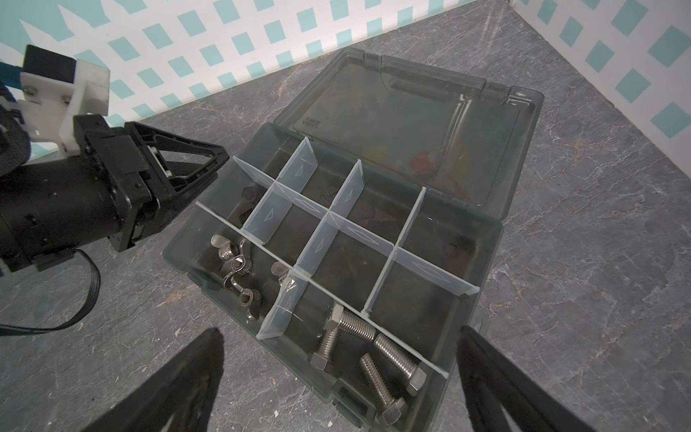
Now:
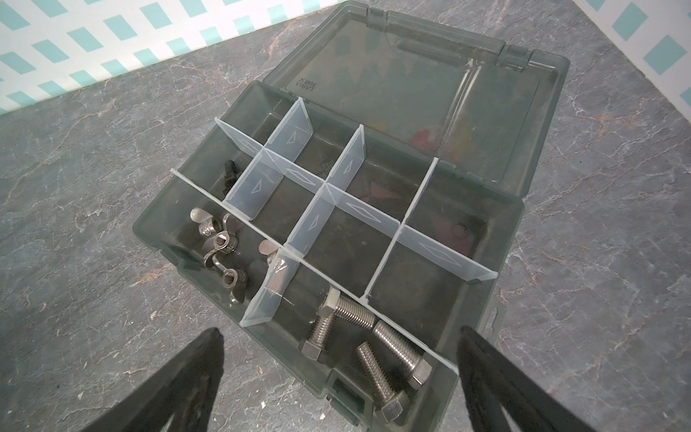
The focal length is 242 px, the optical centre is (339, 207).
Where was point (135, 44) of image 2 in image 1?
[162, 90]
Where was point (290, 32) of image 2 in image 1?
[297, 75]
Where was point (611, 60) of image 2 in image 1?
[583, 92]
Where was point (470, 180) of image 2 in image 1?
[456, 205]
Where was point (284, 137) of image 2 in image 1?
[293, 171]
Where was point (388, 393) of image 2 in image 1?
[388, 399]
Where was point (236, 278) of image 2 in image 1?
[252, 297]
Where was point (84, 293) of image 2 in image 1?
[116, 313]
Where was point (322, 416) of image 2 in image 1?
[329, 423]
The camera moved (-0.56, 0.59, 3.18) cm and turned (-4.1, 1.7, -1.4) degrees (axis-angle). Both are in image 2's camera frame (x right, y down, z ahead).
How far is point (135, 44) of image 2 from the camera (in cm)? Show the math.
In image 1: (162, 90)
Lens distortion: small, but non-square pixels can throw off triangulation
Depth by eye ≈ 40.5 cm
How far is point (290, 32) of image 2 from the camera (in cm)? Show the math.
In image 1: (297, 75)
Lens distortion: small, but non-square pixels can throw off triangulation
Depth by eye ≈ 37.5 cm
